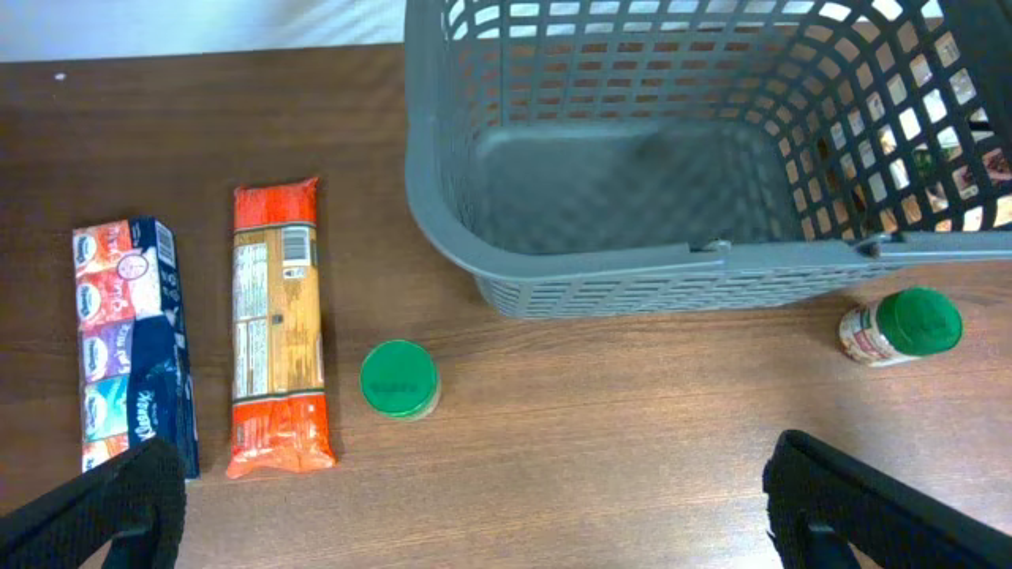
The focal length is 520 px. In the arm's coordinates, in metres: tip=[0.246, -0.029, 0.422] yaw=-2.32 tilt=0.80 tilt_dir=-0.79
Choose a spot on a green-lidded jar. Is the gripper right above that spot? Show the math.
Green-lidded jar: pixel (399, 378)
Spot straight below the gripper: (482, 469)
Offset right in the image ≈ -0.075 m
Offset up in the image ≈ 0.073 m
Image right, in the arm's axes = (cos(yaw), sin(yaw)) = (cos(-2.32), sin(-2.32)) = (-0.681, -0.732)
Image up, in the arm's axes = (-sin(yaw), cos(yaw)) = (0.732, -0.681)
Move = offset right * image right + offset up * image up = -0.075 * (-0.681, -0.732) + 0.073 * (0.732, -0.681) = (0.105, 0.005) m
New position = tip + move = (0.246, -0.029) + (0.105, 0.005) = (0.351, -0.024) m
Length of the move = sqrt(0.105^2 + 0.005^2) = 0.105 m
Lined up (within 0.02 m)? 0.105 >= 0.02, so no
